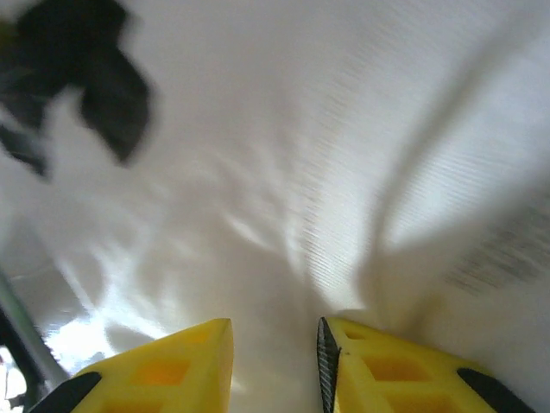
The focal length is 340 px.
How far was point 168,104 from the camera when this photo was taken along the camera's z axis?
0.110m

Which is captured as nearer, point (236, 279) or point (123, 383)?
point (123, 383)

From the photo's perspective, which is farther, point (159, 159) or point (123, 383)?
point (159, 159)

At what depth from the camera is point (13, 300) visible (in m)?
0.269

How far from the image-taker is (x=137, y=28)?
0.112 m

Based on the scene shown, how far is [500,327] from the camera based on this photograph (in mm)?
64

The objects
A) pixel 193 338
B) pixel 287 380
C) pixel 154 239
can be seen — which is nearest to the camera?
pixel 193 338

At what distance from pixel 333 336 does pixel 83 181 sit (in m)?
0.129

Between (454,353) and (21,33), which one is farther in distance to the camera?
(21,33)

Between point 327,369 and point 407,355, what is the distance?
1.9 centimetres

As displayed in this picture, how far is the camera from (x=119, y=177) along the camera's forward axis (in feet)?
0.445

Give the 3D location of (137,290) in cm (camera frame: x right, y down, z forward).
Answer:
(-5.9, 3.6, 14.5)

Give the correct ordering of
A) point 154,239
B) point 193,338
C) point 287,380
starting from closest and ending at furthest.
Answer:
point 193,338
point 287,380
point 154,239

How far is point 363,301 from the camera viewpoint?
79 mm

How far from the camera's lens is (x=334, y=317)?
0.288 ft

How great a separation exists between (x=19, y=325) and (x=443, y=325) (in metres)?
0.321

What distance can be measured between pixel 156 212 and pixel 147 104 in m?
0.039

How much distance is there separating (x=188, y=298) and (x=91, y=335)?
0.114 m

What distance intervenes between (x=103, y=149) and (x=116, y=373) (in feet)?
0.324

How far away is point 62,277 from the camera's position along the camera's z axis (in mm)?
209

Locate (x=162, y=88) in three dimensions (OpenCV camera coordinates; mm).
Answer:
(-37, -39, 110)

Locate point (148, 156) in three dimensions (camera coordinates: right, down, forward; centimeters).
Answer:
(-4.6, -1.8, 12.3)

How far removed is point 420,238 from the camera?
71 mm
